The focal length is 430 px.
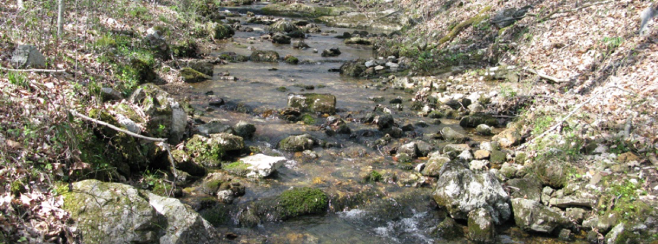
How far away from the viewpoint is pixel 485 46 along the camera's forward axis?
1422 centimetres

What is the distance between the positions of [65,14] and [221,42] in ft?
25.6

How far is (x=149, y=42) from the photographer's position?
12773 mm

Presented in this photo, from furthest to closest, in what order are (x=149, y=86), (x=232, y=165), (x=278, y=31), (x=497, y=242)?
(x=278, y=31) > (x=149, y=86) > (x=232, y=165) > (x=497, y=242)

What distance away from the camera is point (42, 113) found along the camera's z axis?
492 centimetres

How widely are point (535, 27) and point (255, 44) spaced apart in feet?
36.3

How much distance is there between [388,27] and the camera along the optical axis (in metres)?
24.2

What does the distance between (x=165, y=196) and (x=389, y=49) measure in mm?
13093

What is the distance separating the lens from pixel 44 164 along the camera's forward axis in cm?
462

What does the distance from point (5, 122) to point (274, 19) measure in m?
22.1

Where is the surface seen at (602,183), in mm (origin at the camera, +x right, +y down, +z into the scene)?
(3996, 892, 6219)

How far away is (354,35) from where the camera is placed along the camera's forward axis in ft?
70.8

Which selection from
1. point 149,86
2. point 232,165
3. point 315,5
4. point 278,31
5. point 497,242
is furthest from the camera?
point 315,5

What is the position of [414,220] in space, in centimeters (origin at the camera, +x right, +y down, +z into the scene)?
(120, 139, 603)

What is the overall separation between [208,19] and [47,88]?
15.3m

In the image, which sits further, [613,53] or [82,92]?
[613,53]

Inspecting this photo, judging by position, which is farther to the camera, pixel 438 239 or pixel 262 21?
pixel 262 21

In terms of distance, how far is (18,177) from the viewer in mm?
4258

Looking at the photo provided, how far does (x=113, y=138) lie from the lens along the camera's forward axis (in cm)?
579

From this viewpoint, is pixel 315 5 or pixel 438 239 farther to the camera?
pixel 315 5

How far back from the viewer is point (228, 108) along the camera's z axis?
33.4 ft

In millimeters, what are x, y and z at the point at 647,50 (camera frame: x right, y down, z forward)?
(6404, -1434, 8578)

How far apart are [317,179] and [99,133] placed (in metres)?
3.19
